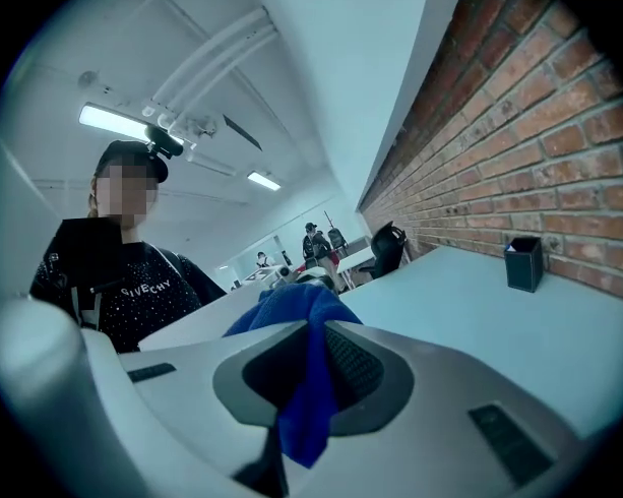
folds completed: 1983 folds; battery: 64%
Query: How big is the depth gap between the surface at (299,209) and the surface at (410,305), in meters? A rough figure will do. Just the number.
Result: 4.2
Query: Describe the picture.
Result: A fisheye view from a gripper holding some fabric in a bright room with white tables, a brick wall, a person in a dark cap on the left and more people in the background.
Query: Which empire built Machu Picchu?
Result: The Inca Empire
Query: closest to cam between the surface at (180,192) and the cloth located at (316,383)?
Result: cloth located at (316,383)
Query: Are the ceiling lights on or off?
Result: The ceiling lights are on.
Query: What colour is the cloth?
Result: The cloth is blue.
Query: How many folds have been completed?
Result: 1983 folds have been completed.
